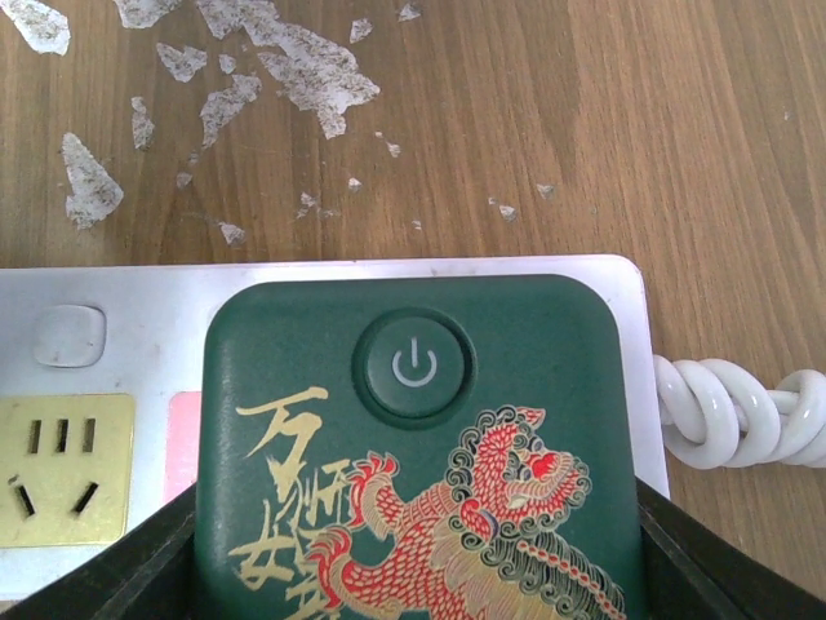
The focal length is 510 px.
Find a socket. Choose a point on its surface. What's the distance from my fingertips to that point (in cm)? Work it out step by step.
Where the fingertips would meet: at (417, 485), depth ≈ 9.6 cm
Socket: at (65, 444), depth ≈ 11.8 cm
Forward = object depth - fingertip depth = 11.8 - 9.6 = 2.2 cm
Right of the fingertips ≈ -8.3 cm
Down from the fingertips ≈ -0.2 cm
Straight-line distance = √(forward² + right² + down²) = √(2.2² + (-8.3)² + (-0.2)²) = 8.6 cm
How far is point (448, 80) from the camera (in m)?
0.17
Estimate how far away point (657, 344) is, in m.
0.16
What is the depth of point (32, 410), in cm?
11.9
